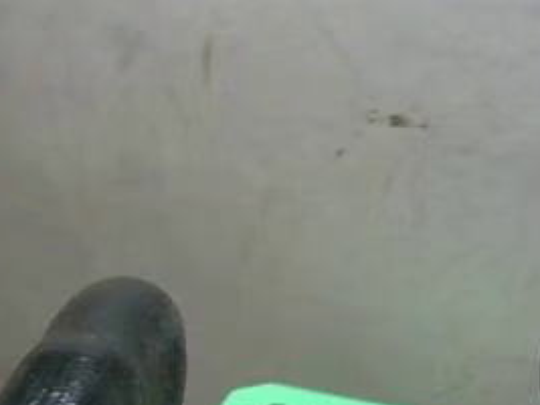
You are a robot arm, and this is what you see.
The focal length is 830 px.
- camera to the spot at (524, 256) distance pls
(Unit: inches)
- 30.0 inches
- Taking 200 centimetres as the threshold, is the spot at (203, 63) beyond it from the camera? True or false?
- False
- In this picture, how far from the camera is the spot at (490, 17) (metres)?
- 0.751 metres
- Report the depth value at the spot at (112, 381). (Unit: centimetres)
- 7.3 centimetres
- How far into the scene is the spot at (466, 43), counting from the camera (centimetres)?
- 76.4 centimetres
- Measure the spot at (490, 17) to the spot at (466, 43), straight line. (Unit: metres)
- 0.032 metres
